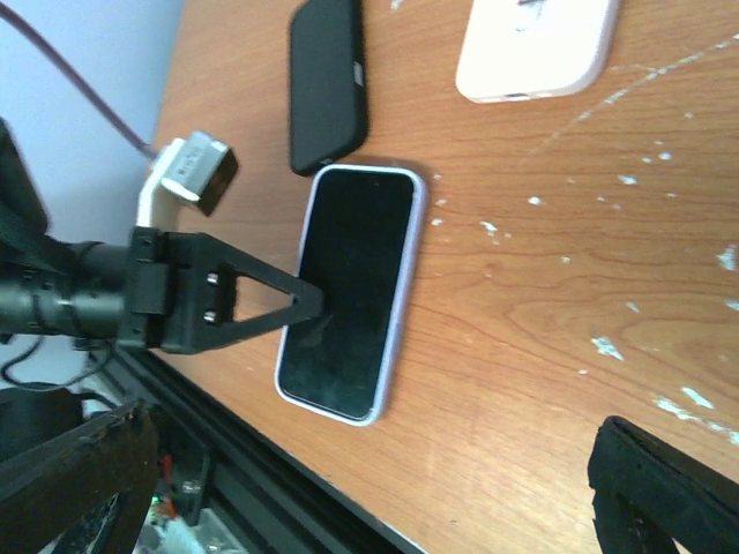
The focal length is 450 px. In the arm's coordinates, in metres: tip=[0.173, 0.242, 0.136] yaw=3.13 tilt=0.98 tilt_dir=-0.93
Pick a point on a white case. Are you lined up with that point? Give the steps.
White case: pixel (390, 351)
Where the gripper would land, going straight down: (586, 404)
Error right in the picture ≈ -0.099 m
Error up in the picture ≈ 0.027 m
Picture right, in the arm's axes = (cos(yaw), sin(yaw)) = (cos(3.13), sin(3.13)) = (-1.000, 0.012)
Picture up, in the arm's axes = (-sin(yaw), cos(yaw)) = (-0.012, -1.000)
Move = error right · picture right + error up · picture up = -0.099 · (-1.000, 0.012) + 0.027 · (-0.012, -1.000) = (0.099, -0.028) m
Goal = tip + move = (0.173, 0.242) + (0.099, -0.028) = (0.272, 0.214) m
Length of the move = √(0.099² + (-0.028)²) = 0.103 m
Lined up (within 0.02 m)? 0.103 ≥ 0.02, so no
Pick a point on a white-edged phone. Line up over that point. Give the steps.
White-edged phone: pixel (527, 49)
Where the gripper would land, going straight down: (586, 404)
Error right in the picture ≈ -0.004 m
Error up in the picture ≈ 0.168 m
Picture right, in the arm's axes = (cos(yaw), sin(yaw)) = (cos(3.13), sin(3.13)) = (-1.000, 0.012)
Picture up, in the arm's axes = (-sin(yaw), cos(yaw)) = (-0.012, -1.000)
Move = error right · picture right + error up · picture up = -0.004 · (-1.000, 0.012) + 0.168 · (-0.012, -1.000) = (0.002, -0.168) m
Goal = tip + move = (0.173, 0.242) + (0.002, -0.168) = (0.175, 0.074) m
Length of the move = √(0.002² + (-0.168)²) = 0.168 m
Already lined up (within 0.02 m)? 0.168 ≥ 0.02, so no
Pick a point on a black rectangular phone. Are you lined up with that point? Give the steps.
Black rectangular phone: pixel (327, 43)
Where the gripper would land, going straight down: (586, 404)
Error right in the picture ≈ -0.151 m
Error up in the picture ≈ 0.256 m
Picture right, in the arm's axes = (cos(yaw), sin(yaw)) = (cos(3.13), sin(3.13)) = (-1.000, 0.012)
Picture up, in the arm's axes = (-sin(yaw), cos(yaw)) = (-0.012, -1.000)
Move = error right · picture right + error up · picture up = -0.151 · (-1.000, 0.012) + 0.256 · (-0.012, -1.000) = (0.148, -0.258) m
Goal = tip + move = (0.173, 0.242) + (0.148, -0.258) = (0.321, -0.016) m
Length of the move = √(0.148² + (-0.258)²) = 0.297 m
Lined up (within 0.02 m)? 0.297 ≥ 0.02, so no
